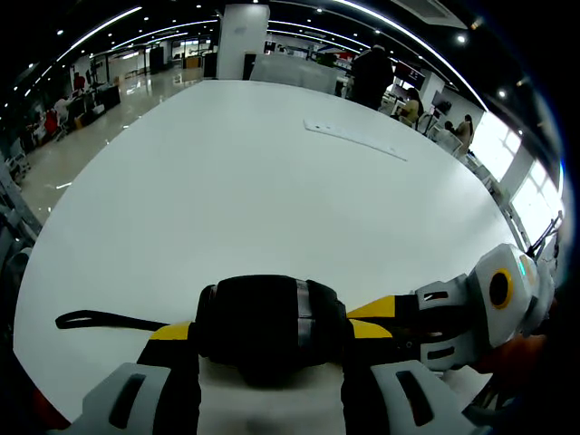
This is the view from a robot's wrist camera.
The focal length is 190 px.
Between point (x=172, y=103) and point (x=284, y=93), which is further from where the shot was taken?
Point (x=284, y=93).
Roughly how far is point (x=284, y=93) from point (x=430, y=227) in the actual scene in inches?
24.1 inches.
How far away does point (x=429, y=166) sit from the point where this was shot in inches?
16.3 inches.
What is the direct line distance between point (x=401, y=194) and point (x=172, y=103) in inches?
25.3 inches.
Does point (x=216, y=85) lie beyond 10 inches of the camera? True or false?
True.
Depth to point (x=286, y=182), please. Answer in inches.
9.7 inches.
